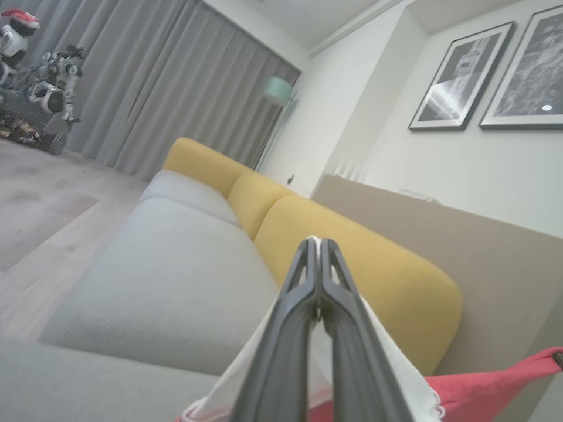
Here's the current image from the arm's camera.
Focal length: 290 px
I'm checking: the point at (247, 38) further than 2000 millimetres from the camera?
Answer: yes
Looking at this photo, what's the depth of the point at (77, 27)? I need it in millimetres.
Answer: 3019 millimetres, roughly.
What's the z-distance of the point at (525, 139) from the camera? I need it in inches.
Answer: I'd say 41.6 inches.
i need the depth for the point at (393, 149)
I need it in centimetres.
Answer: It's about 182.6 centimetres away.
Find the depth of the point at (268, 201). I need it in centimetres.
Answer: Maybe 175.4 centimetres.
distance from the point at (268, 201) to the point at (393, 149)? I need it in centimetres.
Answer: About 88.6 centimetres apart.
